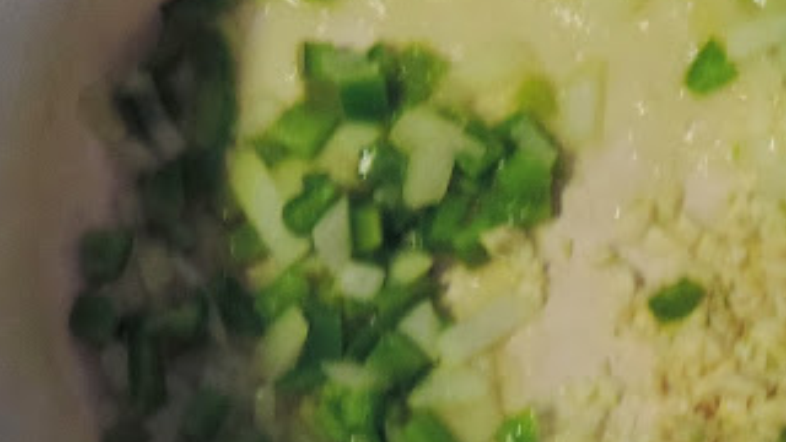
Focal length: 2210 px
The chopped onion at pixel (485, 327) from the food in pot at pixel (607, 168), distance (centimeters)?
I'd say 3.7 cm.
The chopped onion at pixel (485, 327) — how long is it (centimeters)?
close to 1.8 cm
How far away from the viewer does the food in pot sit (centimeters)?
40.0 cm, roughly.
